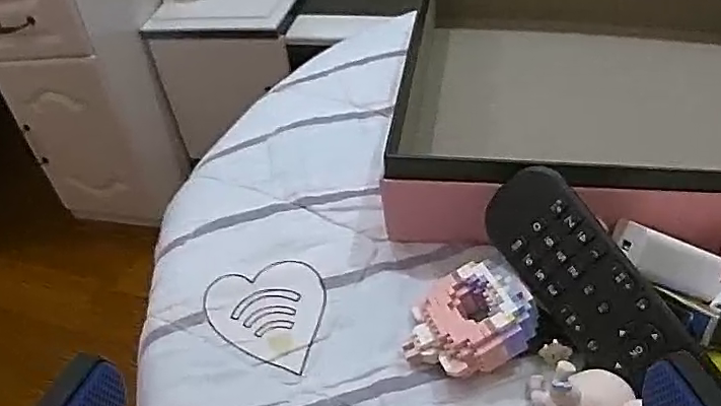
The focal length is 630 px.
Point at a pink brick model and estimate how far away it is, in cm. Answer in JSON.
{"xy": [475, 319], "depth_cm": 28.0}
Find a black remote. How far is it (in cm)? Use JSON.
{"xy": [554, 241], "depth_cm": 27.1}
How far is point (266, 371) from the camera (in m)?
0.29
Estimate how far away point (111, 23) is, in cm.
104.9
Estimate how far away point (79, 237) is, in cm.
138.0
